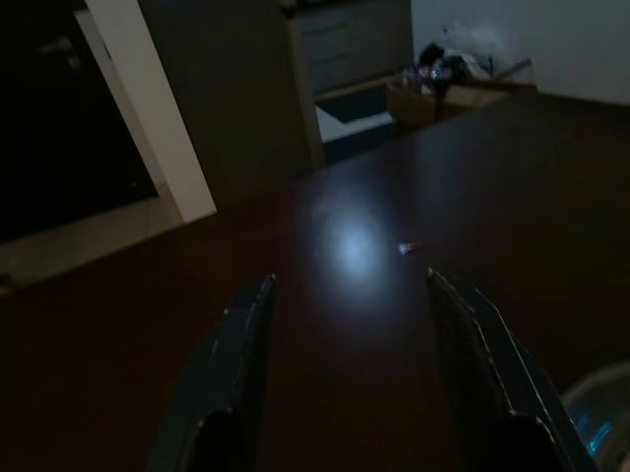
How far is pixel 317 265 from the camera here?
1.274 feet

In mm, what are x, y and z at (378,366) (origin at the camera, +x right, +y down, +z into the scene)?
(43, 92, 280)

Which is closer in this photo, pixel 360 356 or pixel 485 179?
pixel 360 356

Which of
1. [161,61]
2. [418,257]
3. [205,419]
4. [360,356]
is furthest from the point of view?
[161,61]

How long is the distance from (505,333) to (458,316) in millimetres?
12

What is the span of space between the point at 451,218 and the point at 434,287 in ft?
1.08

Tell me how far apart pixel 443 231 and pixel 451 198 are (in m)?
0.07

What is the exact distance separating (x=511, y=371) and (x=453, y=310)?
2.2 centimetres

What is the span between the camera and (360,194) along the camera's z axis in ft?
1.61

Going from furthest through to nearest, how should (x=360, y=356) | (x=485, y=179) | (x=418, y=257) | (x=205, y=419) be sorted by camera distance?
(x=485, y=179) → (x=418, y=257) → (x=360, y=356) → (x=205, y=419)

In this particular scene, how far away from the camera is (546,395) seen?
0.221 ft

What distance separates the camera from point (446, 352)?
0.09 metres

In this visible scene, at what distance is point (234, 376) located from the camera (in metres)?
0.07

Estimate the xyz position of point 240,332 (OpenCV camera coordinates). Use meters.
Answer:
(-0.016, 0.020, 0.081)

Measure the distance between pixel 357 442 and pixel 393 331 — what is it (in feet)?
0.30

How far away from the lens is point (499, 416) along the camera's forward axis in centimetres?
6.6

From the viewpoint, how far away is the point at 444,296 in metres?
0.10

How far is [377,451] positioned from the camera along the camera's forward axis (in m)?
0.23

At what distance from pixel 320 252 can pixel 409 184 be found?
161mm

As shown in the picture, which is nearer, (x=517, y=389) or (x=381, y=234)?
(x=517, y=389)

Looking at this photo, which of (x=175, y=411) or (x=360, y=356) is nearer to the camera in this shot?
(x=175, y=411)

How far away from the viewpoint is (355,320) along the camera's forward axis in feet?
1.05

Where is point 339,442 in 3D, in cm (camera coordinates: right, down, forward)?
(1.3, 12.6, 24.0)
